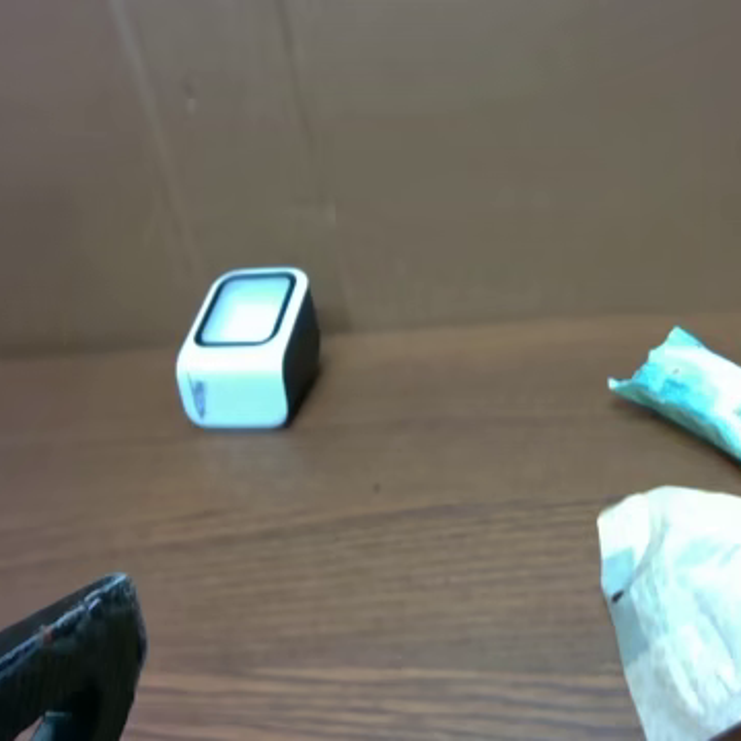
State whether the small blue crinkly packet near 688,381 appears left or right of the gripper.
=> Right.
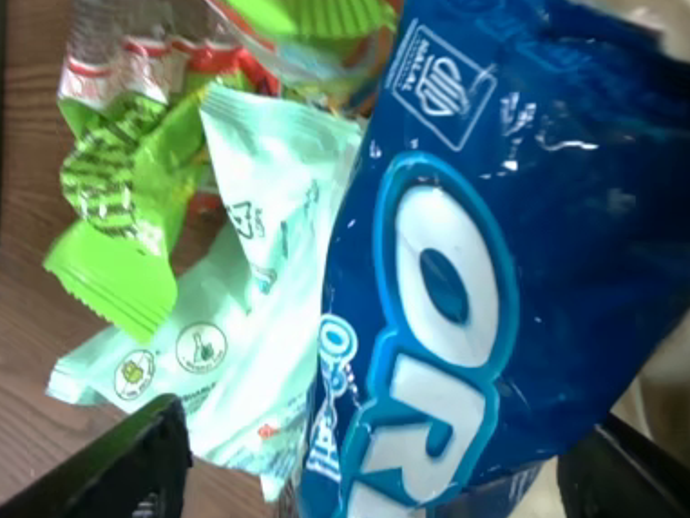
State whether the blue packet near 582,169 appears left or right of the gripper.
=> Right.
